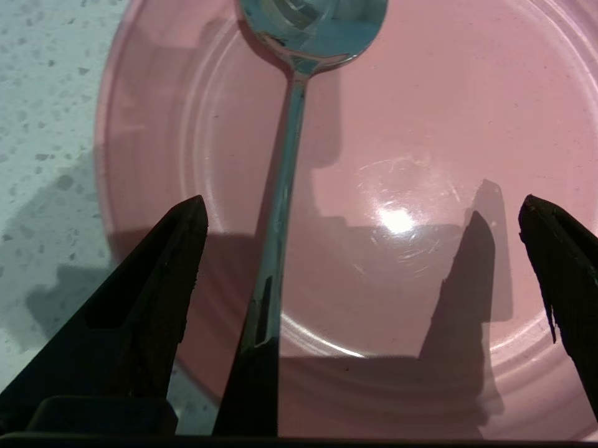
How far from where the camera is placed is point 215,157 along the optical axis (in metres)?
0.139

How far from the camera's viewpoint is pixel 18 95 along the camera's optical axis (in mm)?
145

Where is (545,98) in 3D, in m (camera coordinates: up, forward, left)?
(0.046, 0.145, -0.091)

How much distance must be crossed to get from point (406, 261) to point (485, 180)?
0.136ft

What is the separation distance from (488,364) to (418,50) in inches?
4.50

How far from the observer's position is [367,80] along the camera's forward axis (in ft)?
0.471

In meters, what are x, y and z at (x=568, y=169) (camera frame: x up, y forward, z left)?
(0.020, 0.143, -0.099)

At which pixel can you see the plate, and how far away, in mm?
[548,124], 145 mm

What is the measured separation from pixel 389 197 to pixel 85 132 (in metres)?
0.107

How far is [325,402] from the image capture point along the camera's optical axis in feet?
0.409

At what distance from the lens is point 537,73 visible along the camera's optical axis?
5.73 inches

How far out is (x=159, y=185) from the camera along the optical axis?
0.132 meters

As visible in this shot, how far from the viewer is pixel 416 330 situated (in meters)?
0.137

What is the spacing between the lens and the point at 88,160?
0.473ft

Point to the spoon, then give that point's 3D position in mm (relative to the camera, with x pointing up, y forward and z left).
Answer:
(283, 200), at (7, 124, 5)

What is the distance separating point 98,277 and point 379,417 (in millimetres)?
104
